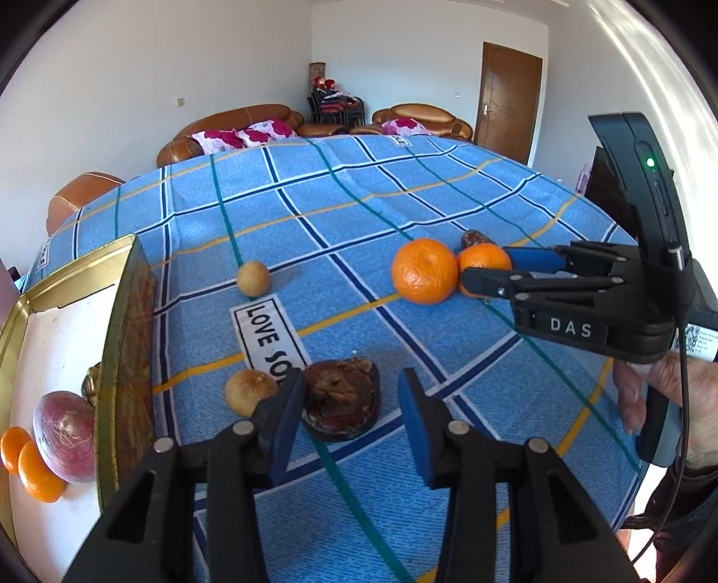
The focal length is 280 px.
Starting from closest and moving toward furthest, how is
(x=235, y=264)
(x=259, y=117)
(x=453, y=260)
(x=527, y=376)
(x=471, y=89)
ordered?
(x=527, y=376)
(x=453, y=260)
(x=235, y=264)
(x=259, y=117)
(x=471, y=89)

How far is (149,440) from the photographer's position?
0.11 m

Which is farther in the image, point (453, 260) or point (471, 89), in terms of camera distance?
point (471, 89)

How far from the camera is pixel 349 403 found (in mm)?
115

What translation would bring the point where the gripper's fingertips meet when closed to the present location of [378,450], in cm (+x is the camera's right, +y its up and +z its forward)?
(1.4, -3.5, -1.0)

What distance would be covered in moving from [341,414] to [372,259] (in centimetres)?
14.9

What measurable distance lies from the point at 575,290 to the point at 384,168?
13.36 inches

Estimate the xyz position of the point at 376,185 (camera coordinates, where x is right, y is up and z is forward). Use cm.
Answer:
(3.5, 16.5, 34.7)

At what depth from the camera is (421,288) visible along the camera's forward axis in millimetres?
176

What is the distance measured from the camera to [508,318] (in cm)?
18.5

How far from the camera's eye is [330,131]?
9.302 ft

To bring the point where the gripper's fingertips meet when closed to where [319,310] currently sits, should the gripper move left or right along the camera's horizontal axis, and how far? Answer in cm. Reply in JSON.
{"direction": "left", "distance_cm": 2.2}

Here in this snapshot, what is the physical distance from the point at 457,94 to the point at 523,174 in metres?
3.90

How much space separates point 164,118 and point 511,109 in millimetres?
4290

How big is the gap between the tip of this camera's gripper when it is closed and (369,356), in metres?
0.03

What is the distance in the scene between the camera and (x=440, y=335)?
173 millimetres

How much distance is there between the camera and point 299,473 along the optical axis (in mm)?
111

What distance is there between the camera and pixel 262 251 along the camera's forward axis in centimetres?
24.5

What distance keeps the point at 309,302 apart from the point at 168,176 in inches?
12.05

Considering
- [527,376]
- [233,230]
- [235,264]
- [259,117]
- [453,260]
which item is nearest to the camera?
[527,376]

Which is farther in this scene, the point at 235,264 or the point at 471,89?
the point at 471,89

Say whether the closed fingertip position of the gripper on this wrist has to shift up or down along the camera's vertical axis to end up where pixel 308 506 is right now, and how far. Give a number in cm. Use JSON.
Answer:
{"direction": "down", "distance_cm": 5.5}

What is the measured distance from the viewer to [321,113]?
3.15 m

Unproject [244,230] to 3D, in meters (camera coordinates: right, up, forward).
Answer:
(-0.113, 0.081, 0.269)

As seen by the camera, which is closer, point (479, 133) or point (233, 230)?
point (233, 230)

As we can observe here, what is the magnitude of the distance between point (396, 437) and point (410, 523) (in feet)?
0.15

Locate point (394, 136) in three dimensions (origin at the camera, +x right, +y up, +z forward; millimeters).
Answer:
(76, 301, 414)
